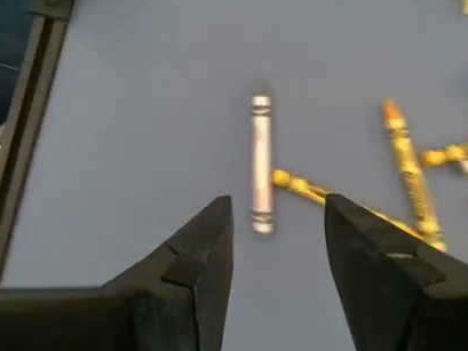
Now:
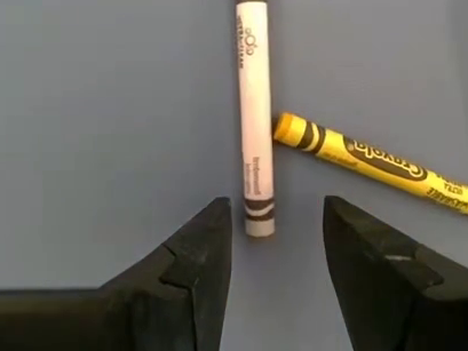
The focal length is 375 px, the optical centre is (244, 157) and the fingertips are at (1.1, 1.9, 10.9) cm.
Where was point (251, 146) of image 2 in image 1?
[258, 183]
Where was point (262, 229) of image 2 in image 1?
[265, 228]
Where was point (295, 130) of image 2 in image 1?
[282, 178]
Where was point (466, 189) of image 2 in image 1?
[381, 214]
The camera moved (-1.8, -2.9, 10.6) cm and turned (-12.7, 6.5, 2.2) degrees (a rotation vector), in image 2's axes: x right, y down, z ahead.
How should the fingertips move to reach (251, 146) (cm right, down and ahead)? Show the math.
Match in image 1: (258, 183)
Lens distortion: small
Without the rotation = (258, 183) rotated by (12.7, -6.5, -2.2) degrees = (215, 100)
Shift in y = 100 - 146 = -46 px
Pixels from centre = 100 - 157 = -57 px
Depth = (focal length * move down - pixels from centre * move ahead) / shift = (375 * (-2.9) - (-57) * 10.6) / (-46) = (-1087.5 - (-604.2)) / (-46) = -483.3 / (-46) = 10.5 cm
Right of the camera = (x - centre x) * depth / focal length = (251 - 244) * 10.5 / 375 = 0.2 cm
Down from the camera = (y - centre y) * depth / focal length = (146 - 157) * 10.5 / 375 = -0.3 cm
Offset = (right, down, depth) - fingertips = (0.2, -0.3, 10.5) - (1.1, 1.9, 10.9) = (-0.9, -2.2, -0.4) cm
Is that point where the fingertips would close? no
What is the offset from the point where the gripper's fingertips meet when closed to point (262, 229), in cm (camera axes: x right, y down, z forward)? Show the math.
Match in image 1: (265, 228)
Lens distortion: small
Without the rotation = (265, 228) rotated by (12.7, -6.5, -2.2) degrees = (223, 144)
Shift in y = 144 - 229 = -85 px
Pixels from centre = 144 - 157 = -13 px
Depth = (focal length * move down - pixels from centre * move ahead) / shift = (375 * (-2.9) - (-13) * 10.6) / (-85) = (-1087.5 - (-137.8)) / (-85) = -949.7 / (-85) = 11.2 cm
Right of the camera = (x - centre x) * depth / focal length = (262 - 244) * 11.2 / 375 = 0.5 cm
Down from the camera = (y - centre y) * depth / focal length = (229 - 157) * 11.2 / 375 = 2.2 cm
Offset = (right, down, depth) - fingertips = (0.5, 2.2, 11.2) - (1.1, 1.9, 10.9) = (-0.6, 0.3, 0.3) cm
Is that point where the fingertips would close? yes
